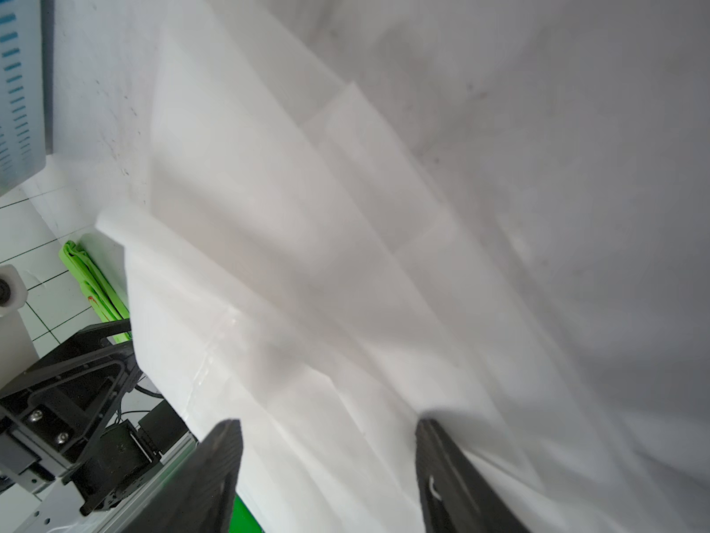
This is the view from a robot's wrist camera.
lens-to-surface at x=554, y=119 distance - 0.05 m
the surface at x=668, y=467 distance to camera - 0.07 m
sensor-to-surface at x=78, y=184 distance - 0.23 m
